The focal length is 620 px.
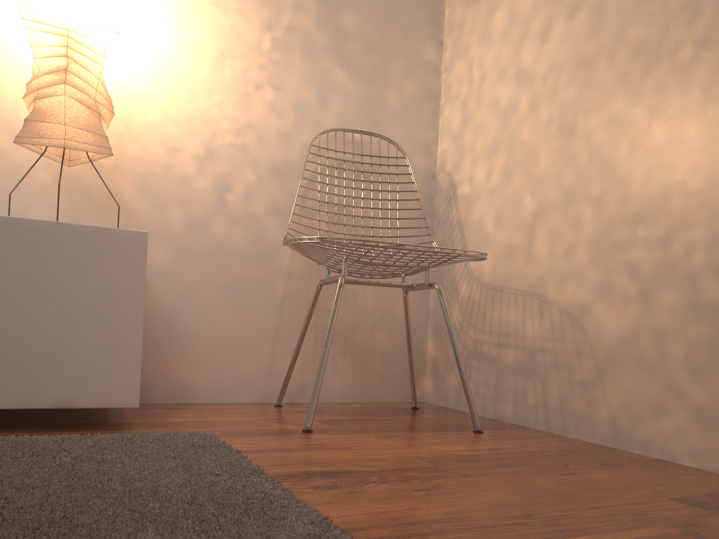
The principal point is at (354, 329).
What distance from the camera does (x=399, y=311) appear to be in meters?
2.18

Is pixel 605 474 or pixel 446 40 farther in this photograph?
pixel 446 40

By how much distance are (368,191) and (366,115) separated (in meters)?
0.26

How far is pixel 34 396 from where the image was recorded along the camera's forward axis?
1278mm

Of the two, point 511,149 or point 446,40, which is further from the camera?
point 446,40

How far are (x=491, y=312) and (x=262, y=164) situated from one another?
2.79ft

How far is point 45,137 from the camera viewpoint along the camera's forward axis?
145 cm

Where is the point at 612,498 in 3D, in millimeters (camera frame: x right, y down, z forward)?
(415, 273, 999)

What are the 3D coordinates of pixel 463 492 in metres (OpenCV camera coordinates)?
(0.17, 0.26, 0.99)

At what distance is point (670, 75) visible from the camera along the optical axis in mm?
1389

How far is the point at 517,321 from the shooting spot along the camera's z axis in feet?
5.93

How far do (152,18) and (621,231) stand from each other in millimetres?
1426

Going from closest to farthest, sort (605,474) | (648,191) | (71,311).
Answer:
(605,474), (71,311), (648,191)

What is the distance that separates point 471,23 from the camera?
6.83ft

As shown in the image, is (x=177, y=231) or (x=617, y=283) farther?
(x=177, y=231)

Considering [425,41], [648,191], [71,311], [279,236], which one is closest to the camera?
[71,311]

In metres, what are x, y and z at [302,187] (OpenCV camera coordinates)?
(-0.16, -0.44, 1.90)

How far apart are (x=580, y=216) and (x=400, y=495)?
100cm

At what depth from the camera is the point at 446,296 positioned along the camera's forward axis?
2136 mm

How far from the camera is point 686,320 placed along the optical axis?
4.35ft

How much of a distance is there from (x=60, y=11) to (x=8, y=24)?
0.95ft

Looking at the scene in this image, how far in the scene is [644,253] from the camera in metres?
1.43

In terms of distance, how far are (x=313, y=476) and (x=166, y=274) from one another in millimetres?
1009
